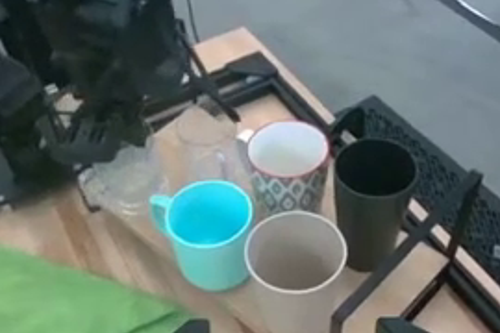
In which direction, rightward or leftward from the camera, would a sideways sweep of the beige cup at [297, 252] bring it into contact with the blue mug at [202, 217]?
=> leftward
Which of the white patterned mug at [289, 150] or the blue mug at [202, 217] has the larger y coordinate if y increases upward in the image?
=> the white patterned mug
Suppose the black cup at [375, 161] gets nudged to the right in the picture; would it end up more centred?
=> no
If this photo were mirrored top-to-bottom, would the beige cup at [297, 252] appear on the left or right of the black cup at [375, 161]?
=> left
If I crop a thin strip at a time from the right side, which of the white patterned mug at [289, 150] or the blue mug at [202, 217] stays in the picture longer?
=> the blue mug
